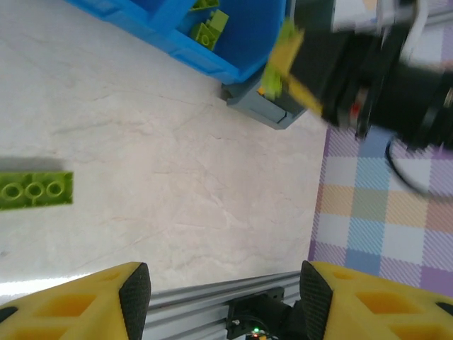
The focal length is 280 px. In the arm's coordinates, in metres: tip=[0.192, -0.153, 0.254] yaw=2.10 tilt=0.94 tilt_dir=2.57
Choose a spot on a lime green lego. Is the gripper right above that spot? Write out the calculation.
Lime green lego: pixel (23, 189)
Going straight down, the gripper lands at: (21, 200)
Gap right in the picture ≈ 0.002 m
Gap up in the picture ≈ 0.009 m
Picture right, in the arm's axes = (cos(yaw), sin(yaw)) = (cos(2.10), sin(2.10)) = (-0.505, 0.863)
Picture up, in the arm's axes = (-sin(yaw), cos(yaw)) = (-0.863, -0.505)
Move = gap right × picture right + gap up × picture up = 0.002 × (-0.505, 0.863) + 0.009 × (-0.863, -0.505) = (-0.009, -0.003) m
Target = tip + move = (0.192, -0.153) + (-0.009, -0.003) = (0.183, -0.156) m
Distance to move = √((-0.009)² + (-0.003)²) = 0.009 m
Lined up (within 0.02 m)? 0.009 < 0.02, so yes
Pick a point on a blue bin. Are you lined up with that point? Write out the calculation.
Blue bin: pixel (163, 23)
Going straight down, the gripper lands at: (21, 200)
Gap right in the picture ≈ 0.115 m
Gap up in the picture ≈ 0.168 m
Picture right, in the arm's axes = (cos(yaw), sin(yaw)) = (cos(2.10), sin(2.10)) = (-0.505, 0.863)
Picture up, in the arm's axes = (-sin(yaw), cos(yaw)) = (-0.863, -0.505)
Move = gap right × picture right + gap up × picture up = 0.115 × (-0.505, 0.863) + 0.168 × (-0.863, -0.505) = (-0.203, 0.014) m
Target = tip + move = (0.192, -0.153) + (-0.203, 0.014) = (-0.011, -0.139) m
Distance to move = √((-0.203)² + 0.014²) = 0.203 m
Lined up (within 0.02 m)? 0.203 ≥ 0.02, so no
